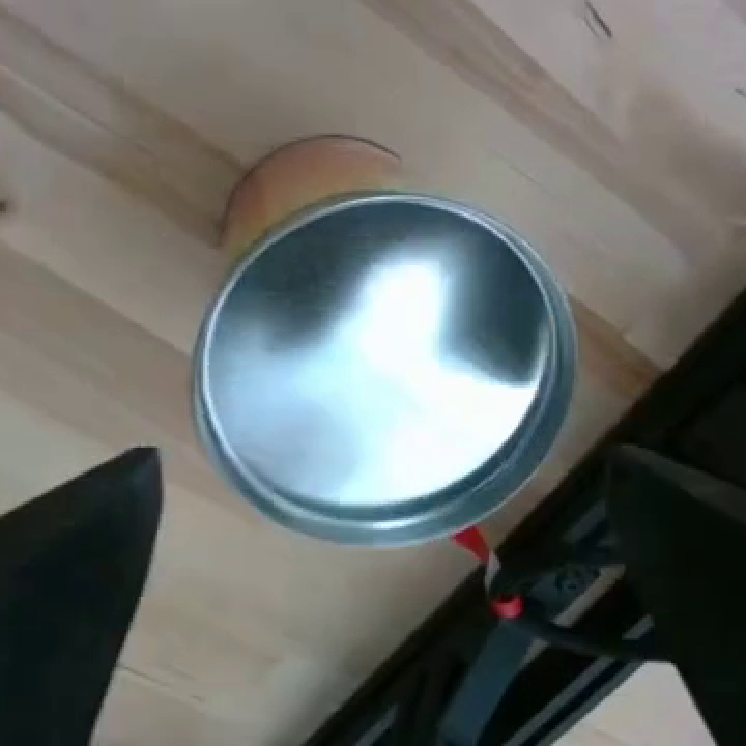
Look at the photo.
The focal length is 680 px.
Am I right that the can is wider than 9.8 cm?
no
